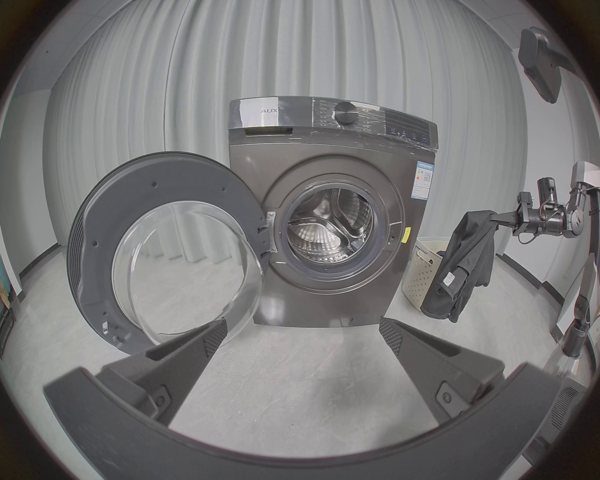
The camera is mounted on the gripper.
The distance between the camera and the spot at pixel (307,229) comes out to 792 millimeters.
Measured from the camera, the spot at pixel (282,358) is 555 millimeters away.
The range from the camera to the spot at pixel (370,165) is 393 millimeters.
